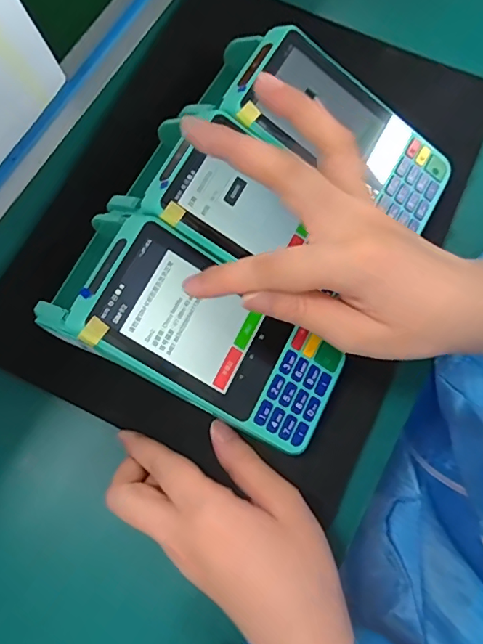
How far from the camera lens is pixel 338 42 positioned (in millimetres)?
383

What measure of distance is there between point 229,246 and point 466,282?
11.7cm

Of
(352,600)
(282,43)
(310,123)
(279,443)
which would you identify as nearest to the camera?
(310,123)

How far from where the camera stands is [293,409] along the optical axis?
274 mm

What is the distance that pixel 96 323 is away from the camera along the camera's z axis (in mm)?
236

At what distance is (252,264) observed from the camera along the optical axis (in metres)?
0.221

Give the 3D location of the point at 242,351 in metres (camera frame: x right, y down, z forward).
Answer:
(0.000, 0.016, 0.268)

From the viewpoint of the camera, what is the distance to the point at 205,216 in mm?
269

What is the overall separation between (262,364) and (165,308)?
0.062 metres

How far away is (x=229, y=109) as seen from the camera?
0.933ft

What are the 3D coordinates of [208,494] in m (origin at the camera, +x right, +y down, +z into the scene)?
(-0.017, 0.084, 0.234)

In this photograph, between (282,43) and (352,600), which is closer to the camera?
(282,43)

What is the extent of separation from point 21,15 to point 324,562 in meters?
0.372

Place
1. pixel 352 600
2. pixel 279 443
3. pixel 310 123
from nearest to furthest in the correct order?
pixel 310 123
pixel 279 443
pixel 352 600

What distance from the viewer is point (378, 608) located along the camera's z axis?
0.363 m

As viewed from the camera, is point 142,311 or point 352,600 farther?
point 352,600

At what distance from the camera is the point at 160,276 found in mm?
256

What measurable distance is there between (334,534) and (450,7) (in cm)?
55.1

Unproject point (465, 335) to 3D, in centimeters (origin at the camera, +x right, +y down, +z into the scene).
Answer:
(10.4, 0.7, 24.0)

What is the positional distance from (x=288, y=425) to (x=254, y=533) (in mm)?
65

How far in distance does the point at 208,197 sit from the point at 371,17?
1.483ft

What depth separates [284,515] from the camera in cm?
23.9

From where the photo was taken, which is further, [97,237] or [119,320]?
[97,237]
